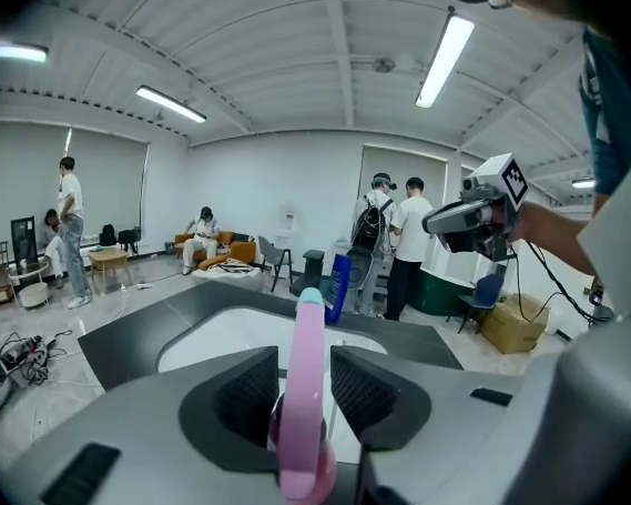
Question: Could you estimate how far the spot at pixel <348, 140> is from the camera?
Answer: 283.3 cm

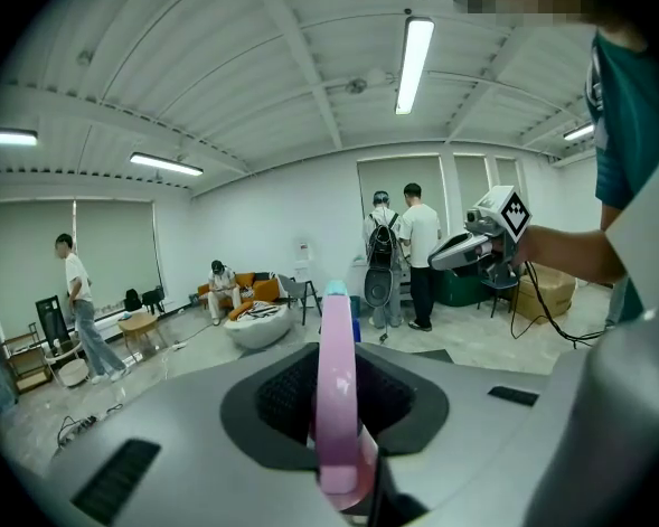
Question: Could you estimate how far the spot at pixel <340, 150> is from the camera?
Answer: 269.2 cm

